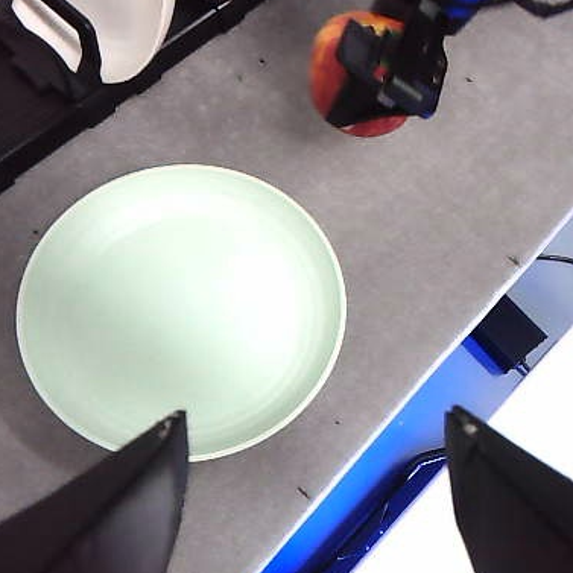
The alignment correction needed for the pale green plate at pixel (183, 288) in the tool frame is 3.5 inches to the left and 3.3 inches down.
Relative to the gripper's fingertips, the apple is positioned 0.3 inches to the right, 1.9 inches up and 13.5 inches forward.
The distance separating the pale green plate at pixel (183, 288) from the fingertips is 13.1 inches.
